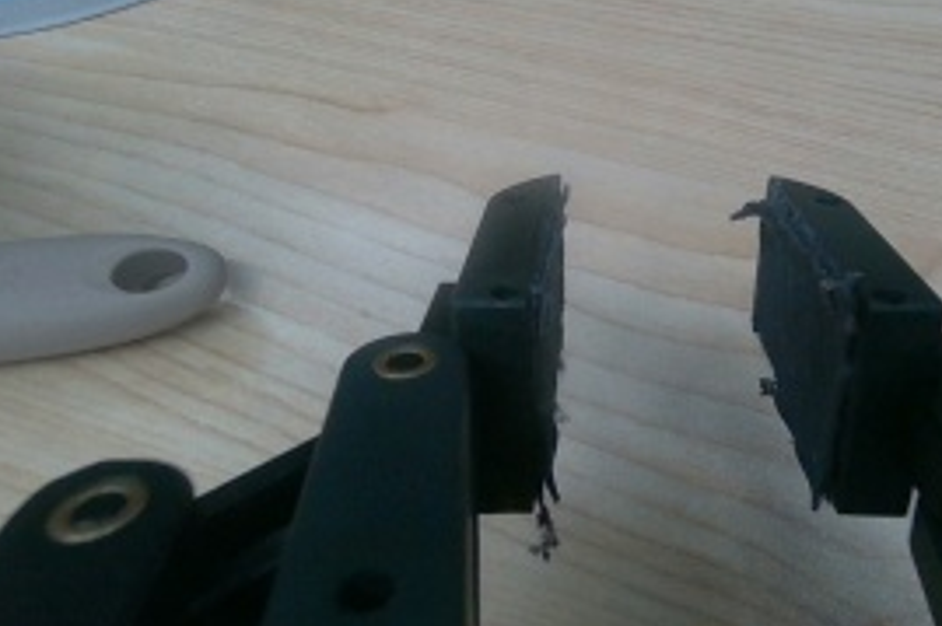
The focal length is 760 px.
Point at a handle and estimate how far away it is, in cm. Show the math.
Pixel: (33, 299)
Opposite edges: (27, 244), (40, 355)
Span in pixels = √((40 − 27)² + (355 − 244)²) = 112 px
Physical span ≈ 2.2 cm
Depth = focal length × physical span / span in pixels = 760 × 2.2 / 112 = 14.9 cm
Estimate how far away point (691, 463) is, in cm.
13.0
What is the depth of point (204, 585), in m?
0.060
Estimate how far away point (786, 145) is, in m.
0.174
